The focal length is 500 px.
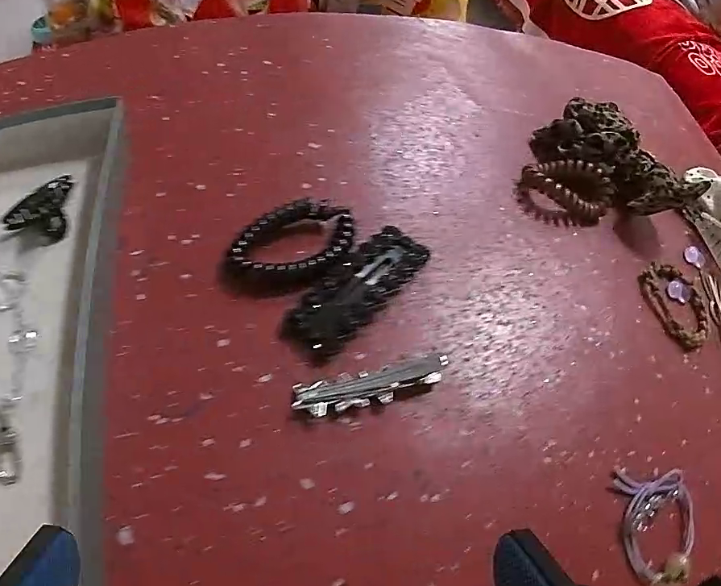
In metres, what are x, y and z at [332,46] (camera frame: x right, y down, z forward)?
(-0.015, -0.189, 0.346)

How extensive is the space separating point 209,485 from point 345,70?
11.21 inches

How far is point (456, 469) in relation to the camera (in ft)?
0.629

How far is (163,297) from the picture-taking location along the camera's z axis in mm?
211

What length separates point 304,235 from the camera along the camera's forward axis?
0.792ft

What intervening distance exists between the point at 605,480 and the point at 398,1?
0.723 metres

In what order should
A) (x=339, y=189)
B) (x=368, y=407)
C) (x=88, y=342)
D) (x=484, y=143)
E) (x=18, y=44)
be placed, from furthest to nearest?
(x=18, y=44)
(x=484, y=143)
(x=339, y=189)
(x=368, y=407)
(x=88, y=342)

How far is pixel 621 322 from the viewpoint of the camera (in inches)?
9.92

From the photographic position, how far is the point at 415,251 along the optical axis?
24.2 centimetres

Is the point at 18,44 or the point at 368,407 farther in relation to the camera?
the point at 18,44

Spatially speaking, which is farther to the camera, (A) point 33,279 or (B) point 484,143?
(B) point 484,143

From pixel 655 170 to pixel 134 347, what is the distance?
323 mm

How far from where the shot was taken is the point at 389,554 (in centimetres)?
16.9

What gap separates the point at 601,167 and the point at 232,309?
245 mm

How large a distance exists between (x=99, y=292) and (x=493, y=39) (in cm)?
39.2

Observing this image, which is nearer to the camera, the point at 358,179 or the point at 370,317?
the point at 370,317

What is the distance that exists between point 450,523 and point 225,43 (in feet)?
1.138

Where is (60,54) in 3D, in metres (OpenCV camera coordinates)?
(-0.227, -0.207, 0.315)

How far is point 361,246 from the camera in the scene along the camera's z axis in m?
0.236

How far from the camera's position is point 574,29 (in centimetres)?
118.4

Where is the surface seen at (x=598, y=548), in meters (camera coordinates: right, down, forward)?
(0.111, 0.106, 0.182)

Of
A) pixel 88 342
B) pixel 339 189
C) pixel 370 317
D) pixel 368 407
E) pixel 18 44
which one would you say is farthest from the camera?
pixel 18 44

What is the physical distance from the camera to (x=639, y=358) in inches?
9.50
